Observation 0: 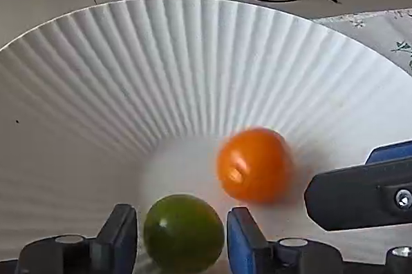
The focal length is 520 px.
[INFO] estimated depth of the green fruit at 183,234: 0.147m
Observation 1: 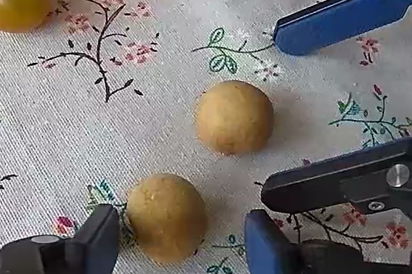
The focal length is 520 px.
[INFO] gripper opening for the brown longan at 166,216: 0.024m
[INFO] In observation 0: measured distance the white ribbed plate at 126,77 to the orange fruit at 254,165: 0.075m
